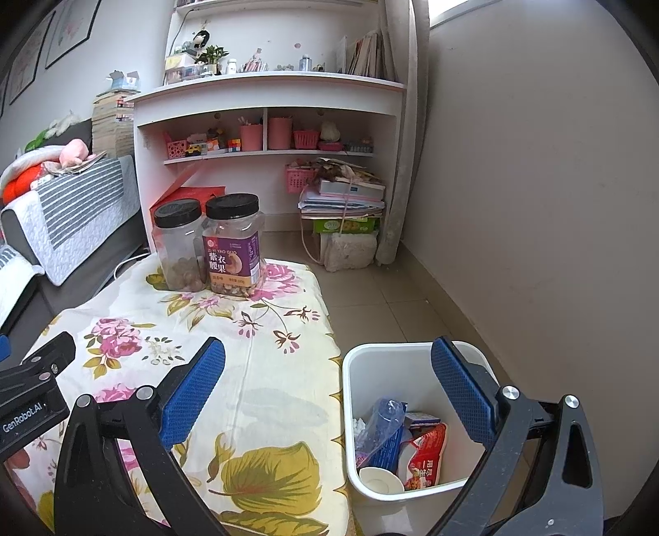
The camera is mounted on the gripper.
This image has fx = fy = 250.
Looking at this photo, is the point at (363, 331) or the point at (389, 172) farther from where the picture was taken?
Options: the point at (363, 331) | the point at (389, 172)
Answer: the point at (389, 172)
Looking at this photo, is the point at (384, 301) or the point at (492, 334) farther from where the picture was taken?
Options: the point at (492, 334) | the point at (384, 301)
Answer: the point at (384, 301)
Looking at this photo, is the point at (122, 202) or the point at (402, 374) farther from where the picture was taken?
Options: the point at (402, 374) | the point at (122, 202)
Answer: the point at (122, 202)
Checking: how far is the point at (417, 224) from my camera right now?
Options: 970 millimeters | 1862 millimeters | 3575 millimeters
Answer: 970 millimeters
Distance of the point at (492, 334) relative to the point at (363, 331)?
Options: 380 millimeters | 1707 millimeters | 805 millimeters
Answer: 380 millimeters
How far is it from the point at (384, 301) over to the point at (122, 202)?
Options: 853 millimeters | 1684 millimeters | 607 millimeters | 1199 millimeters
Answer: 1199 millimeters
